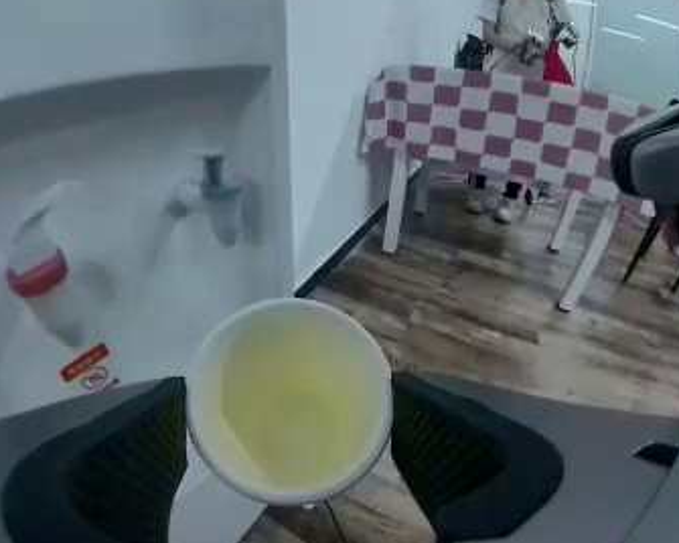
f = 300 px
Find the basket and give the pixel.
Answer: I don't see any basket in this image.
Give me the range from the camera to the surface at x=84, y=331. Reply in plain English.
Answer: I'd say 14.1 cm.
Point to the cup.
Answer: x=286, y=400
